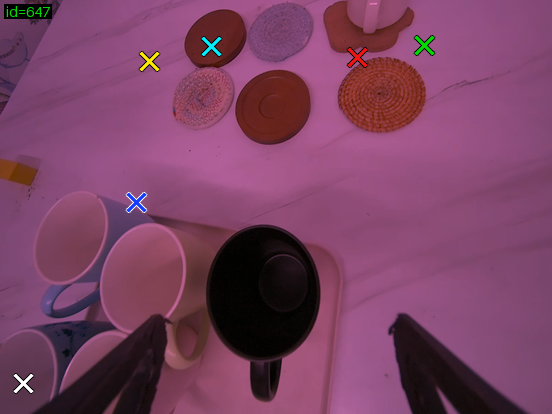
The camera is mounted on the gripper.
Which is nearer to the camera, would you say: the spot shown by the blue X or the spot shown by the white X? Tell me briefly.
Closer: the spot shown by the white X
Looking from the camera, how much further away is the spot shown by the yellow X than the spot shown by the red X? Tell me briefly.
88 mm behind.
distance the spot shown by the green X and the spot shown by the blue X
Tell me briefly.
Looks like 458 mm.
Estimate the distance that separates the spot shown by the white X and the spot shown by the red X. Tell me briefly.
That's roughly 508 mm.
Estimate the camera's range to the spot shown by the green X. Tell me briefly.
It's about 310 mm away.
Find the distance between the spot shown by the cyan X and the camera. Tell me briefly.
I'd estimate 375 mm.
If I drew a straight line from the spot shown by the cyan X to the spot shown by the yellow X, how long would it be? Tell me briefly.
Roughly 131 mm in a straight line.
